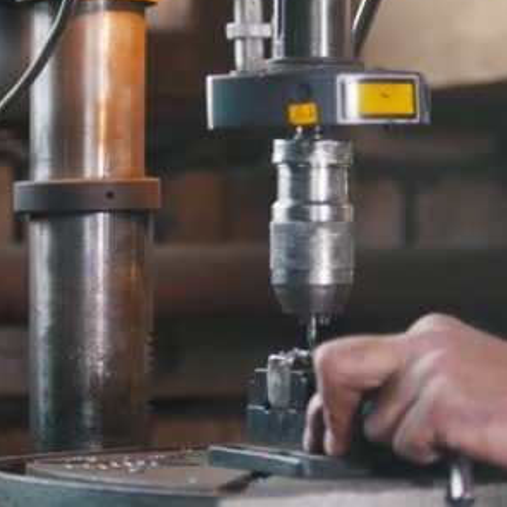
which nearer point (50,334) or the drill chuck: drill chuck
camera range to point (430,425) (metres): 1.6
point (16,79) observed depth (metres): 2.0
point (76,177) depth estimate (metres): 1.9
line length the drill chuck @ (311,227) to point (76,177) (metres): 0.3
